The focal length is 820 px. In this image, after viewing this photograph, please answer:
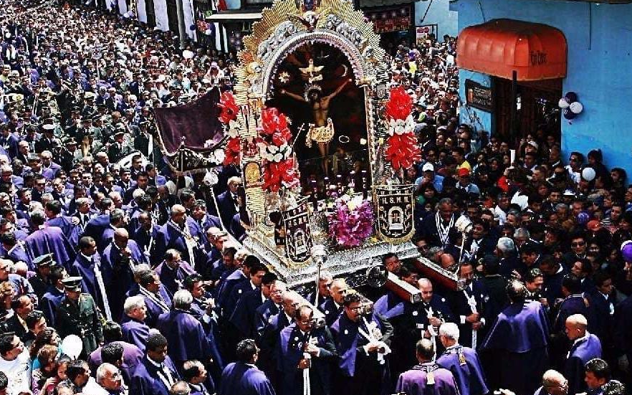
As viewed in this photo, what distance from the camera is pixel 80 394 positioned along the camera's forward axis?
261 inches

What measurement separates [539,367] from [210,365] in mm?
3512

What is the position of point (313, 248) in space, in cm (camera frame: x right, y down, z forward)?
(-3, 67, 1080)

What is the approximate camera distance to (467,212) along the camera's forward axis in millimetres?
11115

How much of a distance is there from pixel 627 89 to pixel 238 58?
6333 millimetres

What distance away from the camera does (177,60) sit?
1018 inches

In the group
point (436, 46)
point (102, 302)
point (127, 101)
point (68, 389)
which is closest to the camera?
point (68, 389)

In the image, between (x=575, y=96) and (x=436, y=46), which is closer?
(x=575, y=96)

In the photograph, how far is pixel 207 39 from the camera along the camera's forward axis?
32180 mm

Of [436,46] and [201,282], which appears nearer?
[201,282]

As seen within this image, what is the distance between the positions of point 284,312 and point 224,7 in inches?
863

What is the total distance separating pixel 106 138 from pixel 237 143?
6.72m

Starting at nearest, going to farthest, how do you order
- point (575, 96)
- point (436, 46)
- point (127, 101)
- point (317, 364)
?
1. point (317, 364)
2. point (575, 96)
3. point (127, 101)
4. point (436, 46)

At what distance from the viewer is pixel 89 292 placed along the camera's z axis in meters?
10.4

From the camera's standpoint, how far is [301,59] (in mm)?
10904

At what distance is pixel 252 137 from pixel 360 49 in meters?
1.87

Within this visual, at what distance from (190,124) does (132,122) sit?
4.68 metres

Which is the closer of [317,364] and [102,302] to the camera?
[317,364]

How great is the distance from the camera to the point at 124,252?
34.8 feet

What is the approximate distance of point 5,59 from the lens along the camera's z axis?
2900cm

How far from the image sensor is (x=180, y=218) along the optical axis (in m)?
11.3

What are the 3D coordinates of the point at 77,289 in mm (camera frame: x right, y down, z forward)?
(-2569, 997, 8896)

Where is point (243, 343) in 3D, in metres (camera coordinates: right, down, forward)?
(-0.64, 1.29, 7.29)
